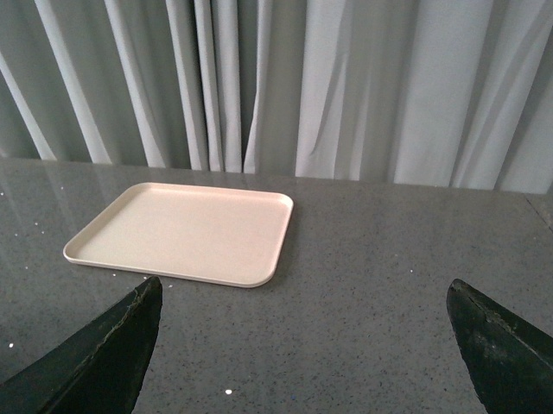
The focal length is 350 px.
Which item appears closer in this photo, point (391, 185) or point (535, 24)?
point (535, 24)

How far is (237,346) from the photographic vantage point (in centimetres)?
36.0

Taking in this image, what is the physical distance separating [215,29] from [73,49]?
0.907ft

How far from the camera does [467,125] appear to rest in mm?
564

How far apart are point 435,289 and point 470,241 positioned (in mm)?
130

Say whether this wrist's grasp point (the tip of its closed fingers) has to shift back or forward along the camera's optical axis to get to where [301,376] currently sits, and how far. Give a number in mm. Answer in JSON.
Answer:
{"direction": "forward", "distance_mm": 229}

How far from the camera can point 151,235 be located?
1.726ft

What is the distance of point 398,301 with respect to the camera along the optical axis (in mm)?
408

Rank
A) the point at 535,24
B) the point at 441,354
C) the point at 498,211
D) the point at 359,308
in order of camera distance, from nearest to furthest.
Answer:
1. the point at 441,354
2. the point at 359,308
3. the point at 535,24
4. the point at 498,211

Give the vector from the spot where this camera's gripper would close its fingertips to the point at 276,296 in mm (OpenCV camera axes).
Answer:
(-9, 81, 317)

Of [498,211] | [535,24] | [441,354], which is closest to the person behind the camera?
[441,354]

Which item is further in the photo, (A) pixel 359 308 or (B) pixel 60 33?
(B) pixel 60 33

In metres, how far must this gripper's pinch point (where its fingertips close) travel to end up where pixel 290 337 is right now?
0.290

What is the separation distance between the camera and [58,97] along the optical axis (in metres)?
0.721

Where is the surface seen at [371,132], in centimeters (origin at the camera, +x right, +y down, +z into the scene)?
(17.0, -14.1, 61.2)

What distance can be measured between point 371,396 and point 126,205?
0.487 m

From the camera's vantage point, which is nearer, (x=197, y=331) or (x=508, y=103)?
(x=197, y=331)

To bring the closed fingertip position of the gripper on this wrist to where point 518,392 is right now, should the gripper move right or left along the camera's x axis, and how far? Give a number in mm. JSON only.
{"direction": "right", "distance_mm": 44}

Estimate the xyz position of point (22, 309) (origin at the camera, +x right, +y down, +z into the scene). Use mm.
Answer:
(-304, 117, 406)

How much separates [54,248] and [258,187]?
344 mm

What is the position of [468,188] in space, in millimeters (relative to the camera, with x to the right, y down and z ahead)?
(357, -42, 635)

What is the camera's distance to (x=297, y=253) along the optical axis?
48.5 centimetres

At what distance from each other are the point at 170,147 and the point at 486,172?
0.612 metres

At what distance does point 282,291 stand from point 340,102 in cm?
32.6

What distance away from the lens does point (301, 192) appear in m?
0.634

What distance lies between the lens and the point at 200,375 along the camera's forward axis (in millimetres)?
333

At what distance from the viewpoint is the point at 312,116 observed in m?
0.593
